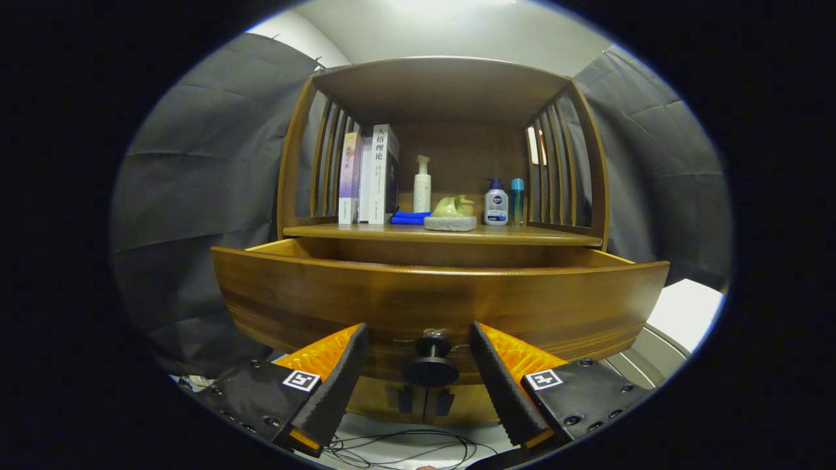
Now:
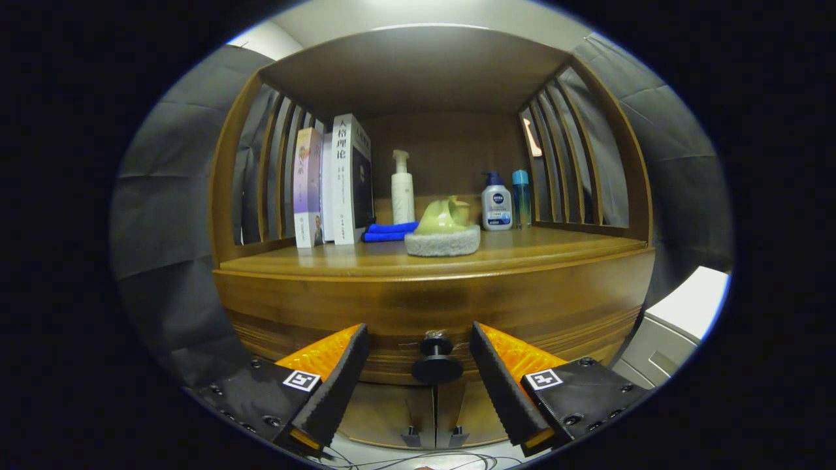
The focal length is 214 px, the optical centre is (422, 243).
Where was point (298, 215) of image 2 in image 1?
[342, 199]
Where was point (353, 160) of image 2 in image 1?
[387, 162]
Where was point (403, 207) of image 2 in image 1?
[422, 201]
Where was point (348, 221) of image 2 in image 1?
[380, 207]
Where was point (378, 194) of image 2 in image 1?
[402, 189]
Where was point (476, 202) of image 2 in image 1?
[480, 202]
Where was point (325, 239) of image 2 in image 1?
[360, 219]
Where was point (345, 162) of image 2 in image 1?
[381, 162]
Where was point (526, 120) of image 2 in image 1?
[530, 135]
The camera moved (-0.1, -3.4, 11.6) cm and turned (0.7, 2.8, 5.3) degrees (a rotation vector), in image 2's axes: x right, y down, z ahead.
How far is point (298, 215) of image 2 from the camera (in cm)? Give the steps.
Match in image 1: (342, 199)
Lens distortion: too large to triangulate
Estimated depth: about 29.5 cm
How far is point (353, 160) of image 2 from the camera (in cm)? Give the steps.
Match in image 1: (387, 162)
Lens distortion: too large to triangulate
Estimated depth: about 32.4 cm
